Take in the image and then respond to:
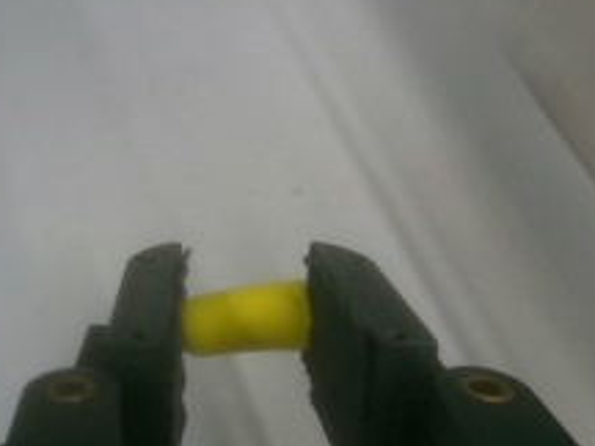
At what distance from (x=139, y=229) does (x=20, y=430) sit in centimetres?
9.5

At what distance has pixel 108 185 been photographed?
15.2cm

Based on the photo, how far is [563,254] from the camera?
0.551ft

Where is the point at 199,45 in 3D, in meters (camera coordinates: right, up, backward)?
(-0.029, 0.052, -0.175)

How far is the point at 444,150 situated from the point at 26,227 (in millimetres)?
114

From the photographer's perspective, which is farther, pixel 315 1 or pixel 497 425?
pixel 315 1

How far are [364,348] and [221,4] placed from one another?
0.459ft

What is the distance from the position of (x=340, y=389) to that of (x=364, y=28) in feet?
0.44

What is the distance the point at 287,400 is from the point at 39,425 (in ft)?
0.28

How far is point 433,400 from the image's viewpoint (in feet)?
0.23

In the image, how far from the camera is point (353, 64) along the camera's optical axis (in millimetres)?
182

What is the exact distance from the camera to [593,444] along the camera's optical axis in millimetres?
149

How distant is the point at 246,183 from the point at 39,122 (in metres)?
0.06

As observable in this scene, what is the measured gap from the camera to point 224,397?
0.14 meters

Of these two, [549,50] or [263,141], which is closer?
[263,141]

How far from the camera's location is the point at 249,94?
0.17 metres

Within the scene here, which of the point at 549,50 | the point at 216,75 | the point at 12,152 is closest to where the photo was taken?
the point at 12,152

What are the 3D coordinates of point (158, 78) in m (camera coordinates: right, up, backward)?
(-0.040, 0.041, -0.168)

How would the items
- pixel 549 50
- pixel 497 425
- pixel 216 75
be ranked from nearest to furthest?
pixel 497 425 < pixel 216 75 < pixel 549 50

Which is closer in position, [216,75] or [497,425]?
[497,425]

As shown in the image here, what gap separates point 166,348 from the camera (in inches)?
2.78

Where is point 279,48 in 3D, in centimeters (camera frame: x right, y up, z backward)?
(-0.6, 5.1, -18.0)

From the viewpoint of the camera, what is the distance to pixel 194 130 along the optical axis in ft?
0.54
